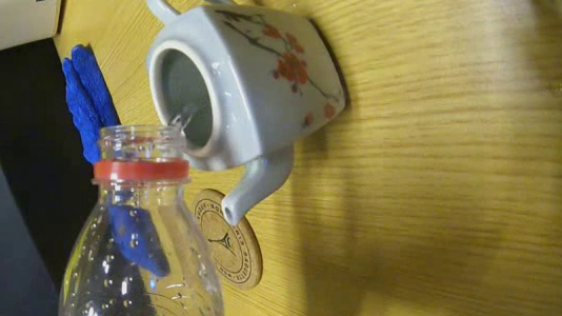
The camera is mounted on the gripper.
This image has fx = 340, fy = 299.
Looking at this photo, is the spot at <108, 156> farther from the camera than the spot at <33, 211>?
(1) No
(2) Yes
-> (1) No
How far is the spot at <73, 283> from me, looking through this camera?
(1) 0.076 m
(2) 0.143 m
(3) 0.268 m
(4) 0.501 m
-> (1) 0.076 m
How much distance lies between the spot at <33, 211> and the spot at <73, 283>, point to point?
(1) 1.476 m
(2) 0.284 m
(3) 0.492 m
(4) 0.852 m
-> (3) 0.492 m
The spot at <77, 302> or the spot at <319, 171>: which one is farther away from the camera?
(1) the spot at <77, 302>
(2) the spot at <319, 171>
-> (2) the spot at <319, 171>
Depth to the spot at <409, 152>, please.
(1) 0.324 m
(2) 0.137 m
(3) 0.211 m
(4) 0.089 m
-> (2) 0.137 m
